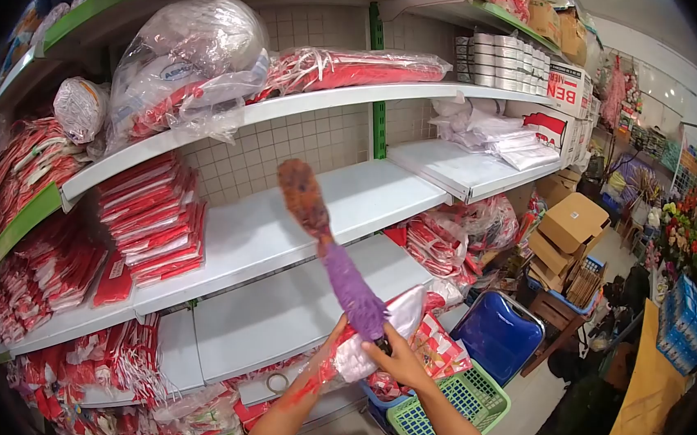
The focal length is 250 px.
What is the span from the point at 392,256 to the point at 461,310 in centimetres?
83.4

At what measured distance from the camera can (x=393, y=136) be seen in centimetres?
98.7

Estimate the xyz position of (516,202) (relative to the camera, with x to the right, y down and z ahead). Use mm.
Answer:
(1046, -94, 1314)

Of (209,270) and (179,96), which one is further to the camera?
(209,270)

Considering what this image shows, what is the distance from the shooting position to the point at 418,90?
493 millimetres

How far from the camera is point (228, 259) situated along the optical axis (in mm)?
512

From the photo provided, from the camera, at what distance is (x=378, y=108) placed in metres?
0.842

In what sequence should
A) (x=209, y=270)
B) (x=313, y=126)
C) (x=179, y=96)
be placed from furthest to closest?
(x=313, y=126) > (x=209, y=270) > (x=179, y=96)

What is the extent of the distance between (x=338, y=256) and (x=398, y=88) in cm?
35.7

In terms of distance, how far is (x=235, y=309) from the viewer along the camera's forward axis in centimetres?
80.7

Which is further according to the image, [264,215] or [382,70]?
[264,215]

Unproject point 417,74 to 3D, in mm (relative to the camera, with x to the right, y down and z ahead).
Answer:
(175, -364, 551)

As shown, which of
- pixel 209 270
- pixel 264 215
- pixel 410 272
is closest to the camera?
pixel 209 270

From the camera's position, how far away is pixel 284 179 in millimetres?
450

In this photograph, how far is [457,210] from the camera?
108.5 cm

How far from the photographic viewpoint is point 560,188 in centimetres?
125.1

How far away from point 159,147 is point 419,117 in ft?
3.109

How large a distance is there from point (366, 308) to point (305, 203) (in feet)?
0.658

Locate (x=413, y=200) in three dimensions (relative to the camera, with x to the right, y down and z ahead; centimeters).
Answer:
(17.5, -4.6, 66.6)

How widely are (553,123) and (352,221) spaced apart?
1316 mm

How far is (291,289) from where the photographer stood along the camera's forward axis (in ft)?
2.840

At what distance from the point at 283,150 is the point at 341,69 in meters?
0.413

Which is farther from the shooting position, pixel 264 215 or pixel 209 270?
pixel 264 215
